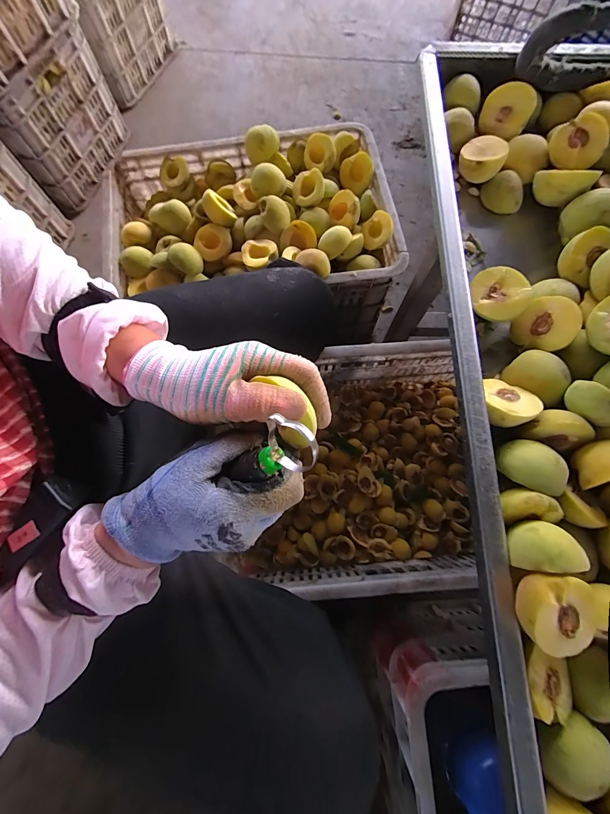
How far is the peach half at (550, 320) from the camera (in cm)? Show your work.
Endpoints: (511, 323), (583, 323)
Actual span ≈ 8.3 cm
Span in pixels = 583 - 511 = 72 px
Focal length ≈ 330 px
Depth = focal length × actual span / span in pixels = 330 × 8.3 / 72 = 38.0 cm
